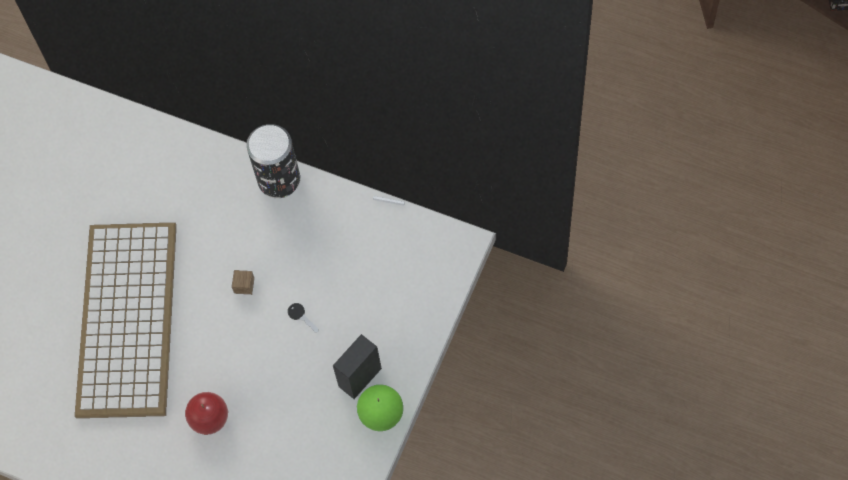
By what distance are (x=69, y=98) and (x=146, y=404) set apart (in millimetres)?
535

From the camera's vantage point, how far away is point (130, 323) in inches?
91.39

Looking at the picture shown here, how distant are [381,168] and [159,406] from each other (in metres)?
1.089

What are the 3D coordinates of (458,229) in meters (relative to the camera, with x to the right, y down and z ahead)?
(0.052, -0.016, 2.379)

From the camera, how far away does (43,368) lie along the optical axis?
2316mm

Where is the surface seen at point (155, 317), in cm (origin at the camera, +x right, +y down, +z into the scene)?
(-39.2, 11.3, 232.3)

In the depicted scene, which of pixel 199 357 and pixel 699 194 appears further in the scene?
pixel 699 194

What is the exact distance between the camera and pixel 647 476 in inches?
124.07

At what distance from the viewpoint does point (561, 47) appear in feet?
8.335

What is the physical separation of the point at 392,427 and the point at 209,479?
268 mm

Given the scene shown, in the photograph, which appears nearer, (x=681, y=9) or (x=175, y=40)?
(x=175, y=40)

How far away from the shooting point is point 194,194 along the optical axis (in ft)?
7.945

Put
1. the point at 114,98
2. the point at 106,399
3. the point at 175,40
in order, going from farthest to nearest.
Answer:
the point at 175,40
the point at 114,98
the point at 106,399

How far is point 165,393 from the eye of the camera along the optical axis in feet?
7.478

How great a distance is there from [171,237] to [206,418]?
0.307 metres

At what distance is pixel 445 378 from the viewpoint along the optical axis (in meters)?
3.253

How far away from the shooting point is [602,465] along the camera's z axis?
10.382 ft

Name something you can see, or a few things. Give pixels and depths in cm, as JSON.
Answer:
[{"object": "block", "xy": [243, 282], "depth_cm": 232.9}, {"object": "box", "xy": [357, 366], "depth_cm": 219.8}]
